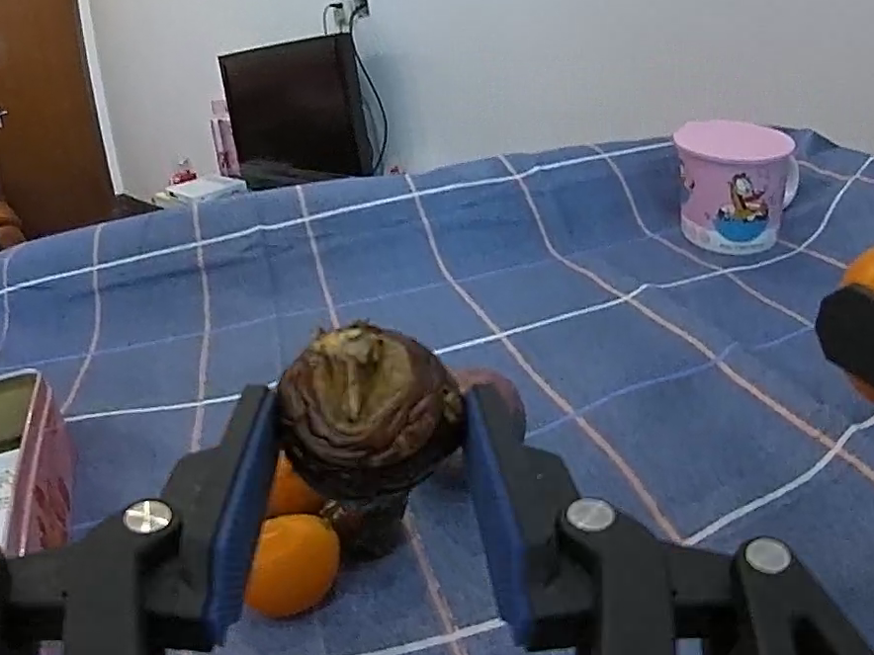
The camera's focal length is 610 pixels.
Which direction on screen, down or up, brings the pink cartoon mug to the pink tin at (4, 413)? down
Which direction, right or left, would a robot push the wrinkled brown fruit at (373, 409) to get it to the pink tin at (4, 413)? left
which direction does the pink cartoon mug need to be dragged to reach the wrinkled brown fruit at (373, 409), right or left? left
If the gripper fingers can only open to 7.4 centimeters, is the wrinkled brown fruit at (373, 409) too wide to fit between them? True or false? false
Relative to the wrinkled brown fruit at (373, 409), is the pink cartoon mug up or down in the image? up
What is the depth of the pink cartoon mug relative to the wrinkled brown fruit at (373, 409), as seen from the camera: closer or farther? farther
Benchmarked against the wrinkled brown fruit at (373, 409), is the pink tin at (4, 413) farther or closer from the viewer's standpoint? farther
